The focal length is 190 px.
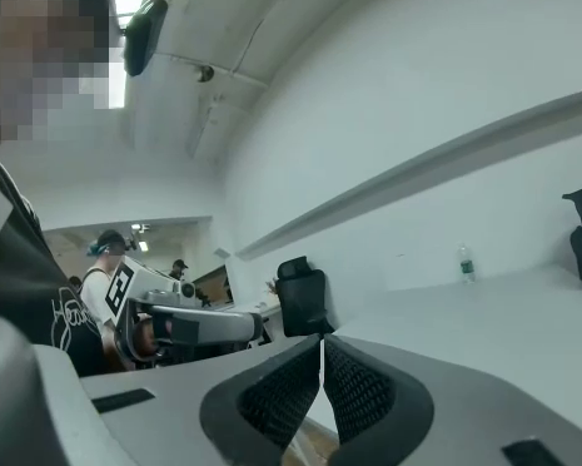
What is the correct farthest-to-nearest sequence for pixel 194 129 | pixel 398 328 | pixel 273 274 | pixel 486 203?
pixel 194 129
pixel 273 274
pixel 486 203
pixel 398 328

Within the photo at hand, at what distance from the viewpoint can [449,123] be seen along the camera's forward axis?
65.8cm

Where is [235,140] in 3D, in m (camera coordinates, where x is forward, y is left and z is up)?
(2.550, 0.795, 1.289)

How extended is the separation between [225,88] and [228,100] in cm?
18.9

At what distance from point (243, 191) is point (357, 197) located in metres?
1.57

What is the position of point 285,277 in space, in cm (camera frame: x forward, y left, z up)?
(174.7, 5.3, -41.6)

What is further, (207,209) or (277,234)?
(207,209)

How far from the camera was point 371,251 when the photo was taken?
123.7 centimetres

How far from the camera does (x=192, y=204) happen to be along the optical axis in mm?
2785

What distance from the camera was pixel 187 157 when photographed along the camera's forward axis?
2.92 metres

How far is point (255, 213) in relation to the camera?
2178 millimetres

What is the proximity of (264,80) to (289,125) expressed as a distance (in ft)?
2.62

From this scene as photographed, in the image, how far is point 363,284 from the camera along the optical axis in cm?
130.1

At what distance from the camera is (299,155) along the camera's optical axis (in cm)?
153.5

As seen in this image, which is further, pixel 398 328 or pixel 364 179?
pixel 364 179

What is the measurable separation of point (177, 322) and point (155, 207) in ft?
9.91

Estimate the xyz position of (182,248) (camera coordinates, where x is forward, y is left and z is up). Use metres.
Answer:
(5.412, 3.273, -0.424)

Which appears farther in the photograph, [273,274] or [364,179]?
[273,274]

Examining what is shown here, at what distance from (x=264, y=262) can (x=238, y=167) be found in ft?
4.29

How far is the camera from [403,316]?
2.200 ft

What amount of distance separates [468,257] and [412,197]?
1.568 ft

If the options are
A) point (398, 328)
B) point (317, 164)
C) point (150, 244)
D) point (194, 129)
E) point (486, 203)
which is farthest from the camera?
point (150, 244)

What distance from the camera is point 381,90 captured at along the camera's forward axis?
3.032ft
